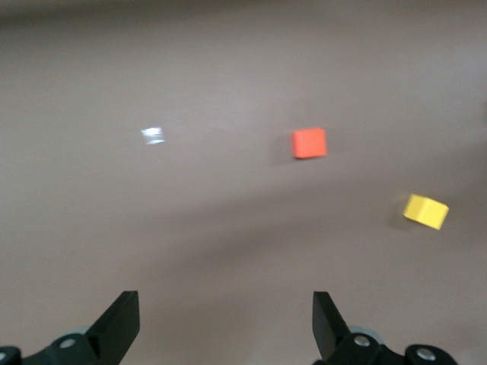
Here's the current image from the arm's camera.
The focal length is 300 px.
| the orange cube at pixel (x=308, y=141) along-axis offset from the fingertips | 38.5 centimeters. |
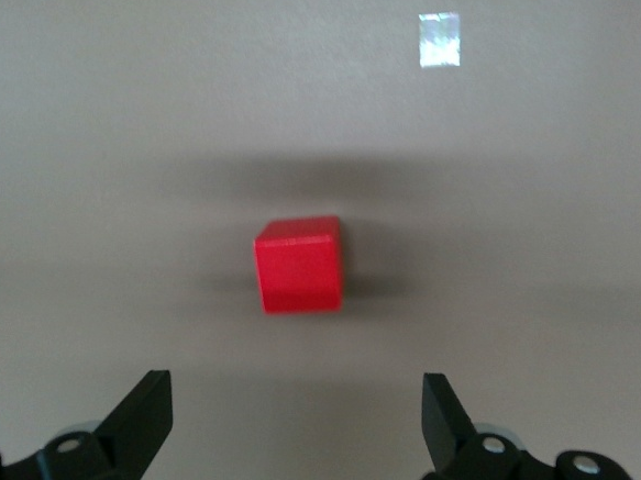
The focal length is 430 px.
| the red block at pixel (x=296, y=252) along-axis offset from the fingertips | 8.3 centimeters. |
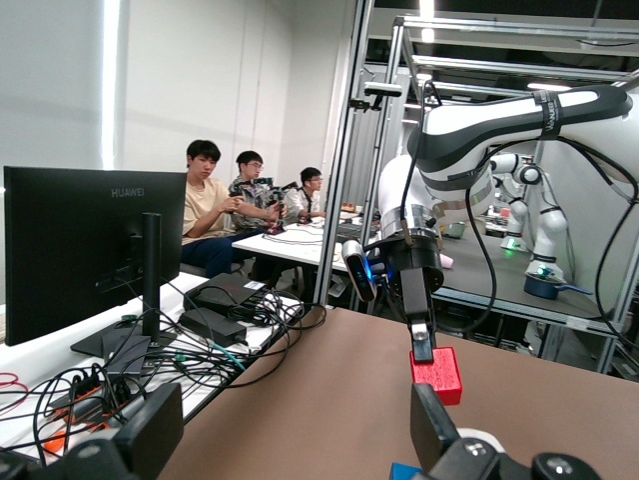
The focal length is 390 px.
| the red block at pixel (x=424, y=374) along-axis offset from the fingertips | 35.4 centimeters. |
